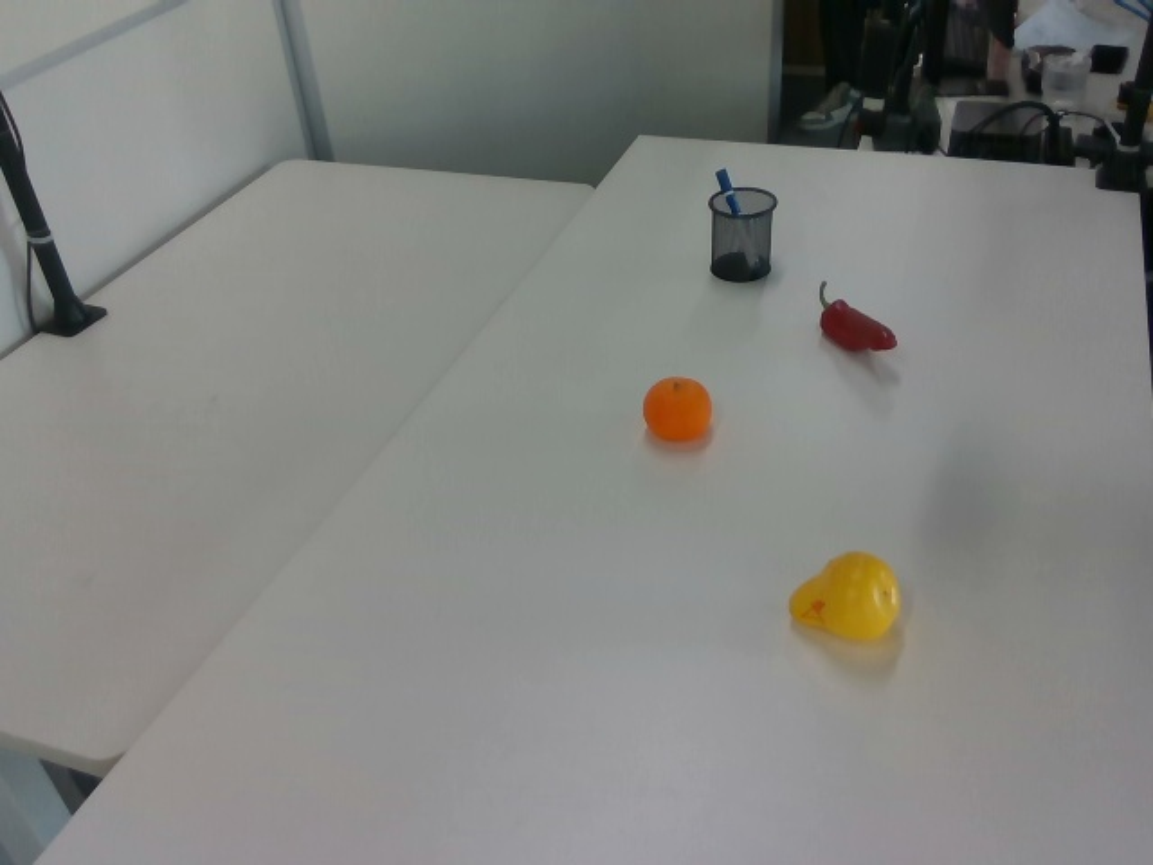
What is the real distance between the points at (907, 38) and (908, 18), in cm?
1.6
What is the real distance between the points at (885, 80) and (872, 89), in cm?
1.3
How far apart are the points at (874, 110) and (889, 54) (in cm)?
5.6
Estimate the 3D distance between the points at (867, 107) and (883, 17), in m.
0.075
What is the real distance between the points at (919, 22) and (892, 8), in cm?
5.2
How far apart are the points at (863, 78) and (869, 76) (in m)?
0.024
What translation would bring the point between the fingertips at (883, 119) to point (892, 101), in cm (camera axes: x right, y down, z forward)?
1.7, -2.6, 3.0
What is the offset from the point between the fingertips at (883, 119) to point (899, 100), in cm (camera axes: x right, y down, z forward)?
2.3, -2.7, 2.6
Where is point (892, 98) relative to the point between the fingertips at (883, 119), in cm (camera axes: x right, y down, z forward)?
1.7, -2.9, 2.9
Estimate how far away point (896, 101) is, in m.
1.059
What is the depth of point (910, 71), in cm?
103.8
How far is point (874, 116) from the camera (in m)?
0.975
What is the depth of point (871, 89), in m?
0.947
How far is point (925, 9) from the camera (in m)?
1.015
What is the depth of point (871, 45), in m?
0.933
